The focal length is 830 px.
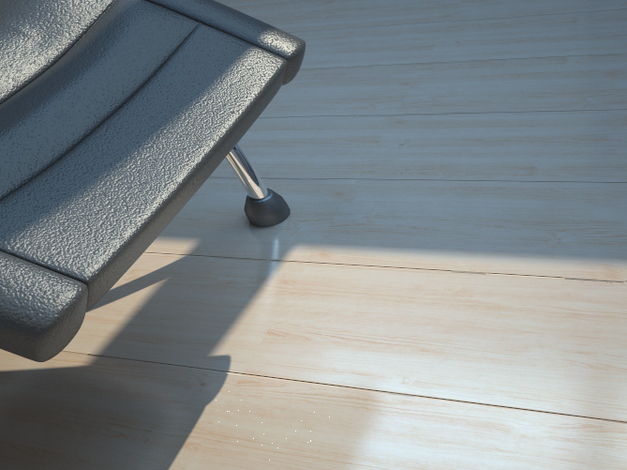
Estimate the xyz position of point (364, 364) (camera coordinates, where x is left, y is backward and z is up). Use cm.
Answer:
(-6, -108, -17)

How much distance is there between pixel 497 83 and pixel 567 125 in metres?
0.24

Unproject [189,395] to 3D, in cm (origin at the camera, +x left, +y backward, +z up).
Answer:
(16, -109, -21)

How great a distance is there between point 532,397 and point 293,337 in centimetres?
33

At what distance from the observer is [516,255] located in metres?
1.21

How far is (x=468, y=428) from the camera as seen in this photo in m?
0.96

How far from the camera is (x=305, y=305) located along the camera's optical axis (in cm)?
120

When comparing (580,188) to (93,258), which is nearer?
(93,258)

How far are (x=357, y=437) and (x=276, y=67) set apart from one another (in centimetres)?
47

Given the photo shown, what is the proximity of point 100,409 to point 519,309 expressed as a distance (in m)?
0.57

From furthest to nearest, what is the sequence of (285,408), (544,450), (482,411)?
(285,408) → (482,411) → (544,450)

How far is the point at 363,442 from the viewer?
0.97m

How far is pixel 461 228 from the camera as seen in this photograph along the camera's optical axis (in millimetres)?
1290

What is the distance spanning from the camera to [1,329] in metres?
0.68

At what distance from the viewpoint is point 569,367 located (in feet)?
3.30

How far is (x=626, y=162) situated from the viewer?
1.35 m

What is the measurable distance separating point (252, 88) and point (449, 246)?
1.37 feet

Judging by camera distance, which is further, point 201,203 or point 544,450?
point 201,203

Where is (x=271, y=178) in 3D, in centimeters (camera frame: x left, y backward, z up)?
(8, -154, 10)

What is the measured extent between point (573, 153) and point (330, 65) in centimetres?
73

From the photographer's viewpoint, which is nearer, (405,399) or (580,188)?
(405,399)

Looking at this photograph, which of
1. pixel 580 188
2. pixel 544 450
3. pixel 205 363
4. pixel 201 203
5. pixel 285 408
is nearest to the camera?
pixel 544 450

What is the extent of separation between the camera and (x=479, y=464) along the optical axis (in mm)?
911
